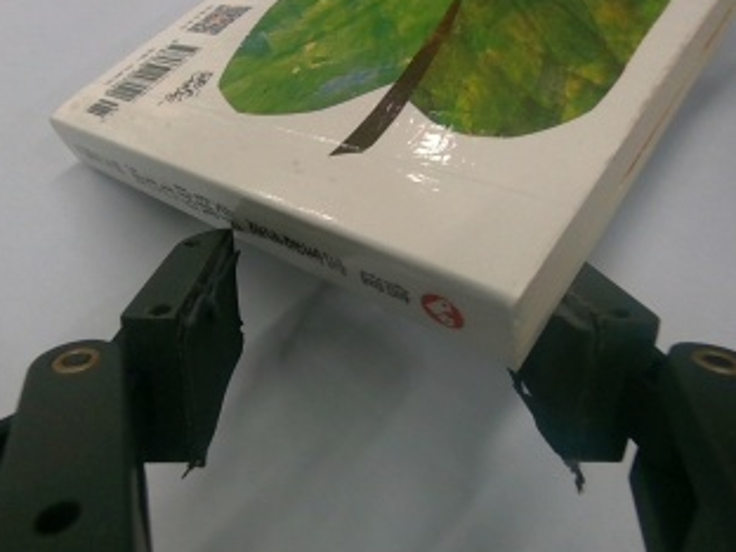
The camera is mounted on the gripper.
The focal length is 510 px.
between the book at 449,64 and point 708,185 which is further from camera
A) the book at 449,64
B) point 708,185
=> B) point 708,185
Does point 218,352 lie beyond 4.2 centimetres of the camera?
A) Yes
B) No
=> A) Yes
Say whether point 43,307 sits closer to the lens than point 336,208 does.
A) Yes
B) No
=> B) No
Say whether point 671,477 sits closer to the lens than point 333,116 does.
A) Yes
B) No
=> A) Yes
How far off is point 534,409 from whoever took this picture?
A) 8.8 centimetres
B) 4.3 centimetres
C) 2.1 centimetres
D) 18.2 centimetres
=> A) 8.8 centimetres
